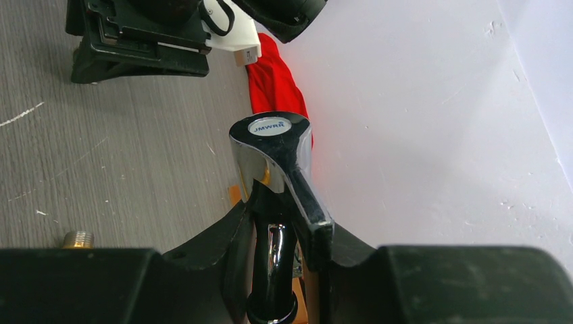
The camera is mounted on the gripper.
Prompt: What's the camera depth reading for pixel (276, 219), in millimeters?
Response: Approximately 101 mm

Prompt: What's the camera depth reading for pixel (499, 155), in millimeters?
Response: Approximately 634 mm

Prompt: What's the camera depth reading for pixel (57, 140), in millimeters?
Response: Approximately 255 mm

